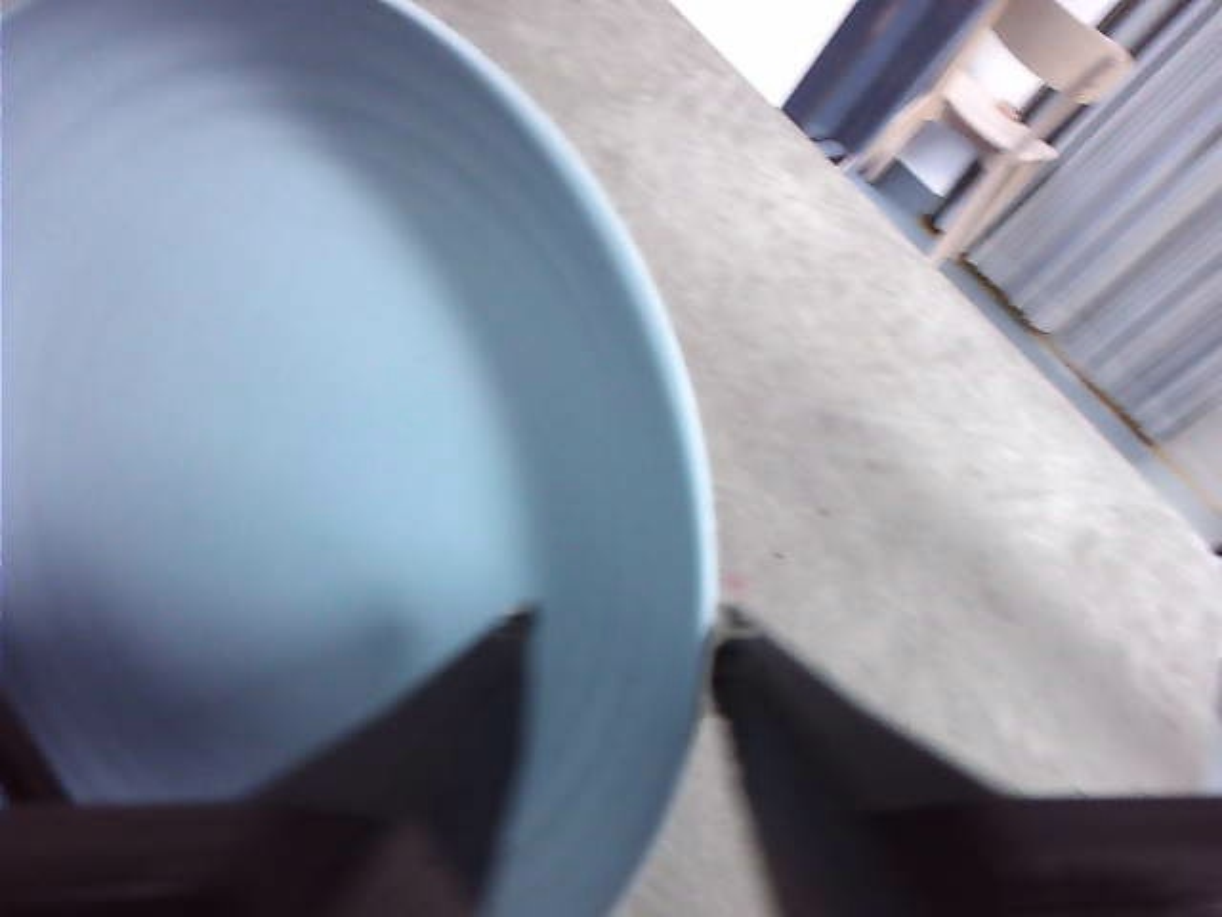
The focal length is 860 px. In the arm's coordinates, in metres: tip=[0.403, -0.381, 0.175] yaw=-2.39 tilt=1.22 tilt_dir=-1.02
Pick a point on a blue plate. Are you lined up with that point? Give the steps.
Blue plate: pixel (289, 384)
Spot straight below the gripper: (555, 711)
Error right in the picture: about -0.060 m
Error up in the picture: about 0.056 m
Picture right, in the arm's axes = (cos(yaw), sin(yaw)) = (cos(-2.39), sin(-2.39)) = (-0.731, -0.683)
Picture up, in the arm's axes = (-sin(yaw), cos(yaw)) = (0.683, -0.731)
Move = error right * picture right + error up * picture up = -0.060 * (-0.731, -0.683) + 0.056 * (0.683, -0.731) = (0.082, 0.000) m
New position = tip + move = (0.403, -0.381) + (0.082, 0.000) = (0.485, -0.381) m
Distance to move = sqrt(0.082^2 + 0.000^2) = 0.082 m
Lined up (within 0.02 m)? 0.082 >= 0.02, so no
